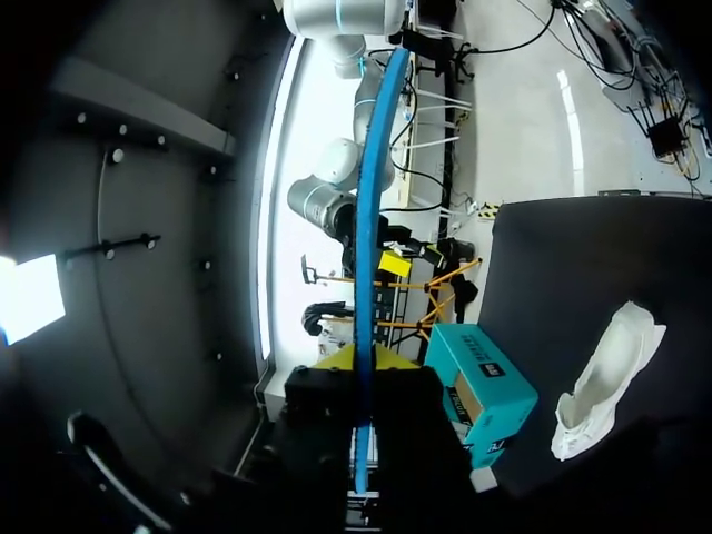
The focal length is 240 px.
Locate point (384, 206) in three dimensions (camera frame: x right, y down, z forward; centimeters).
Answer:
(30.7, -73.0, 302.3)

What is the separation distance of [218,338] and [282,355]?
1.104 meters

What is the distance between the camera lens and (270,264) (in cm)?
324.0

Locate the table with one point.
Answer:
[577,257]

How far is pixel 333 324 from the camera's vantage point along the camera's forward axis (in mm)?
3228

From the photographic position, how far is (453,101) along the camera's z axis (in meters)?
2.291

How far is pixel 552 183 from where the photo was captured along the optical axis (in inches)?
42.31

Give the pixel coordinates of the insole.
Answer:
[607,376]

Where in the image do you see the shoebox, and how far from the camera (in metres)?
(477, 383), 0.407 metres

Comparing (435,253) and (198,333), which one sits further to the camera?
(198,333)

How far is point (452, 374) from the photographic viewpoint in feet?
2.478

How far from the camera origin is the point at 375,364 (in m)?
0.094

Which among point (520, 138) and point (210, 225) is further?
point (210, 225)

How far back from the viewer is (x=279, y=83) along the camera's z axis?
2.377 m

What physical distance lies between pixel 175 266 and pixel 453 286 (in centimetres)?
326.0

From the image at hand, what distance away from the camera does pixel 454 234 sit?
286.9 cm

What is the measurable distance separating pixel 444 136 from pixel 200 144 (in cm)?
318.7

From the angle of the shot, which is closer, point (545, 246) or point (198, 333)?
point (545, 246)

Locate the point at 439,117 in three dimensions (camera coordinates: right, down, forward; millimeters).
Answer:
(1156, -2118, 2829)

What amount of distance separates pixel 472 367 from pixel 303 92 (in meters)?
3.669
